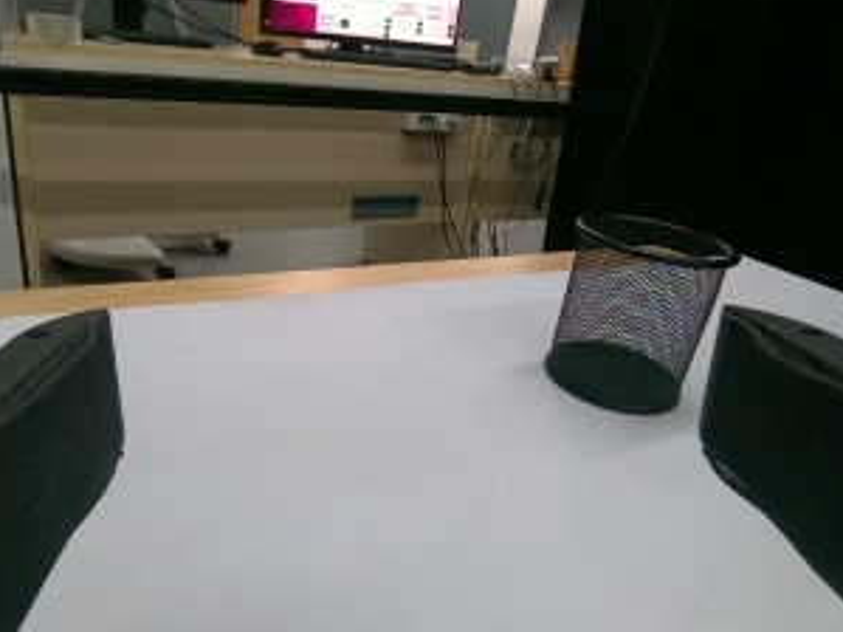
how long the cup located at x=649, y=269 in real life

I make the cup located at x=649, y=269 about 12.3 cm.

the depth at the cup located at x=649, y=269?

Close to 32.6 cm.

